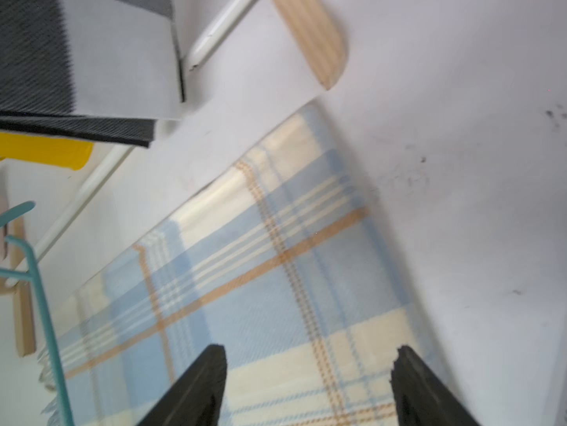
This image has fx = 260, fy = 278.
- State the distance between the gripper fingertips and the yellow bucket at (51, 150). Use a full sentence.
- Measured at the fingertips, my distance to the yellow bucket is 16.9 inches.
